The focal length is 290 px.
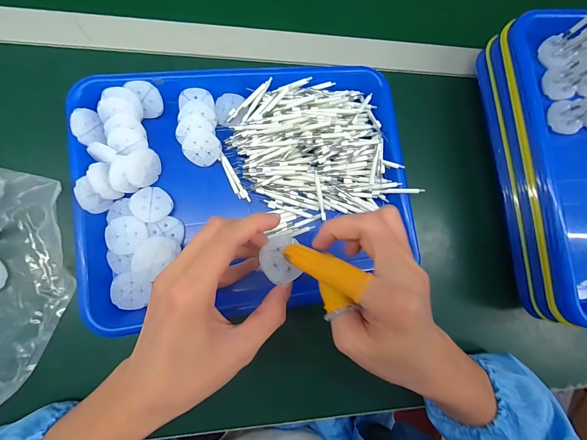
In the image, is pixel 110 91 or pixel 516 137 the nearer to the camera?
pixel 110 91

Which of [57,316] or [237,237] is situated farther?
[57,316]

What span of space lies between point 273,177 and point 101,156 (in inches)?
6.36

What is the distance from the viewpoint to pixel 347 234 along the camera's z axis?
0.644 feet

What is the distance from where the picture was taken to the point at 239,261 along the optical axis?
0.25m

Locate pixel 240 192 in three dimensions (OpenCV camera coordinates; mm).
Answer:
(-56, -29, 302)

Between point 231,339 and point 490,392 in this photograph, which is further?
point 490,392

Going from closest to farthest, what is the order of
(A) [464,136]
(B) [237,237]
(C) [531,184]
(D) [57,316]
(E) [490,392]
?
(B) [237,237]
(E) [490,392]
(D) [57,316]
(C) [531,184]
(A) [464,136]

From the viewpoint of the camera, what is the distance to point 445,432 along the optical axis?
0.886 ft

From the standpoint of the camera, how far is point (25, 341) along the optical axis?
267 mm

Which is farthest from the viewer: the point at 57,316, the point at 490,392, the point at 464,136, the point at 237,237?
the point at 464,136

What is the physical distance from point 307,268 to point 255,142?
15.7 cm

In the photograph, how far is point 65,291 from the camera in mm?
278

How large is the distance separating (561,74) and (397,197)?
0.21 m

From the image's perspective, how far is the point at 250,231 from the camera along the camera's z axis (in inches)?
7.55

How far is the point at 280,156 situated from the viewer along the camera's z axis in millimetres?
301

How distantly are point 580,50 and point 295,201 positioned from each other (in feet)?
1.11

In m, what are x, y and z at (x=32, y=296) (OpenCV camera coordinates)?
(-0.246, 0.072, 0.271)

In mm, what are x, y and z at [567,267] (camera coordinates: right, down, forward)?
(263, 45, 277)

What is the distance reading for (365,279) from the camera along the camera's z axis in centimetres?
18.3

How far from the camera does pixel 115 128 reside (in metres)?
0.27

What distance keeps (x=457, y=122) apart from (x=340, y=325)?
338 millimetres

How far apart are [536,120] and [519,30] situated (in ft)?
0.32
